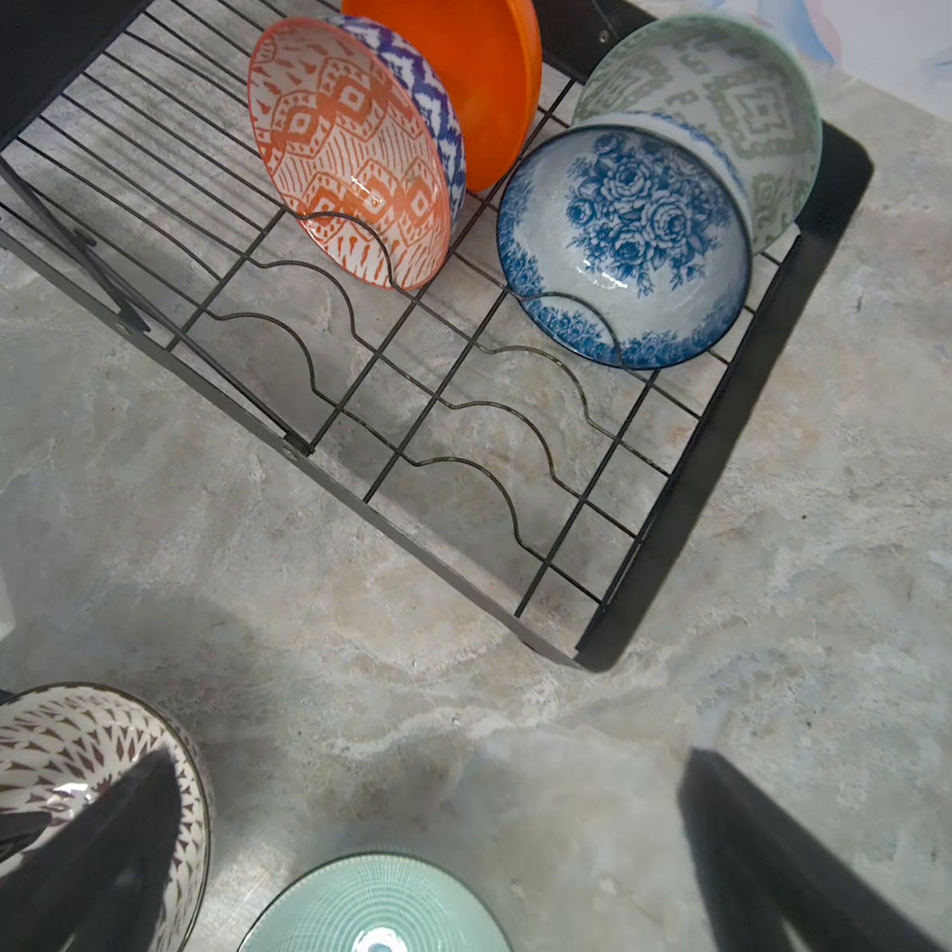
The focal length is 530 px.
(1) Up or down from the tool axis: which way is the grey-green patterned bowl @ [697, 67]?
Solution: up
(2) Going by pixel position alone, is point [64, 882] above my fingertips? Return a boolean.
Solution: false
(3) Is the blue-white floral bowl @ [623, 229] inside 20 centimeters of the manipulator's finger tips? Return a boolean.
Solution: false
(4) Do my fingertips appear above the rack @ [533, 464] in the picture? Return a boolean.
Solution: false
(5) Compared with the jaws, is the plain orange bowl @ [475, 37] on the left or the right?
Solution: right
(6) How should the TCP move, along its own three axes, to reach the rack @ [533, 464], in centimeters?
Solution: right 5.8 centimeters / down 3.9 centimeters / forward 20.3 centimeters
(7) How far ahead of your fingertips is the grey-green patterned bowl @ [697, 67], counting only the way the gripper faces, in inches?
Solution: 9.5 inches
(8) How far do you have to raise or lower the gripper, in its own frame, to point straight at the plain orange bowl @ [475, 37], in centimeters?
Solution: up 14.9 centimeters
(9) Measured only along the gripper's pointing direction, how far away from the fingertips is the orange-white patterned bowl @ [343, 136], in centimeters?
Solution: 27.0 centimeters
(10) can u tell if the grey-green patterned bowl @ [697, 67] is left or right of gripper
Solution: right
